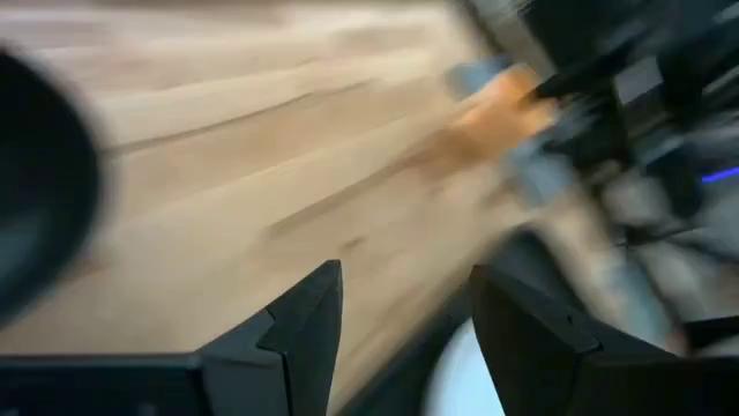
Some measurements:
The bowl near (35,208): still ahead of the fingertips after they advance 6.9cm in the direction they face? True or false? true
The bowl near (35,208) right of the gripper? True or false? false
